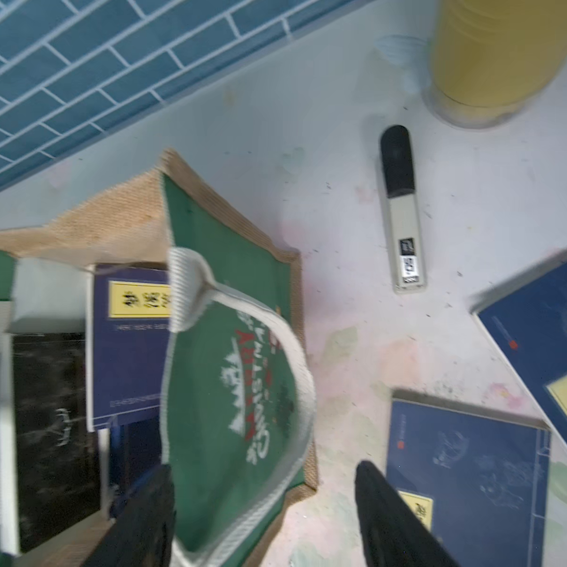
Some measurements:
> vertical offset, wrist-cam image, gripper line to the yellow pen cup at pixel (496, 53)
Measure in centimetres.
up: 12.9
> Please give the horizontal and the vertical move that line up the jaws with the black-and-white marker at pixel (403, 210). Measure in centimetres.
right: 14.2 and up: 1.4
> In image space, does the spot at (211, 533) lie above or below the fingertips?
below
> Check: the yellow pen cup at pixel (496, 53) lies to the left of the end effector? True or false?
false
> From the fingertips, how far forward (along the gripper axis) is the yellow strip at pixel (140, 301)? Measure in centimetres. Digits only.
19.1
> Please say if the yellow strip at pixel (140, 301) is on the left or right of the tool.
left
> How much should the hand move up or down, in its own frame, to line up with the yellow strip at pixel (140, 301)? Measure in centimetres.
down: 5.0
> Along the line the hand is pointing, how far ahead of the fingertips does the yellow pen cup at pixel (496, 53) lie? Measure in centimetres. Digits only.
22.0
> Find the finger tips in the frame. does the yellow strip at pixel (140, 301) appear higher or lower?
higher
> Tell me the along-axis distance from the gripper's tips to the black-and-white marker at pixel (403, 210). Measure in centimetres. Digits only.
24.7
